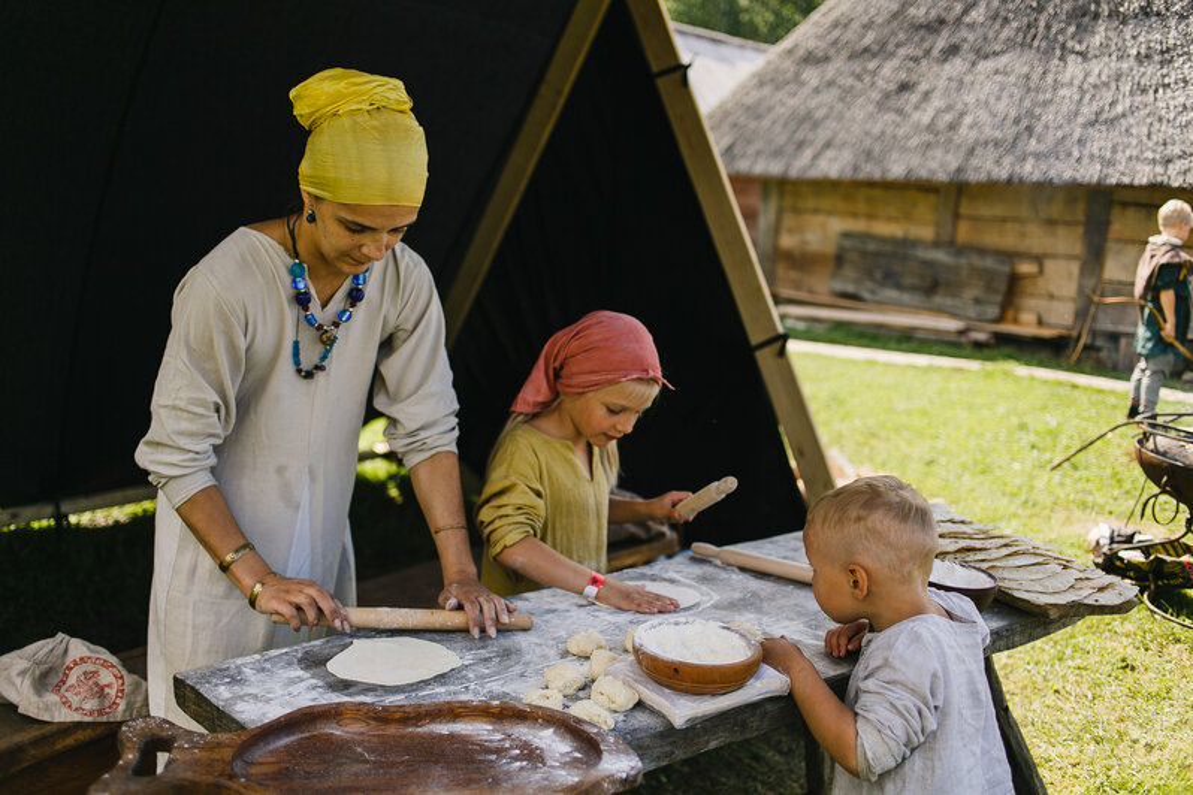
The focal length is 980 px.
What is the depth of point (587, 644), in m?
1.834
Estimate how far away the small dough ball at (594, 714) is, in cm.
155.2
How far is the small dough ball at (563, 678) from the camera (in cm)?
168.5
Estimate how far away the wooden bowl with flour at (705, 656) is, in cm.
167.9
